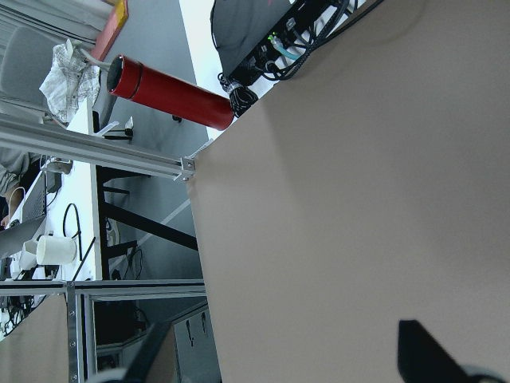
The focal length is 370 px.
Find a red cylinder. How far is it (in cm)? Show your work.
Position in the image: (167, 91)
Edges: (163, 112), (177, 78)
Size in the image = √((177 − 163)² + (112 − 78)²) = 37 px
Real size ≈ 6.3 cm
Depth = focal length × real size / size in the image = 370 × 6.3 / 37 = 63.0 cm
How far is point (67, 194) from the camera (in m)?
1.614
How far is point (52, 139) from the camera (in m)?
0.569
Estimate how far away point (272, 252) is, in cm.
53.9
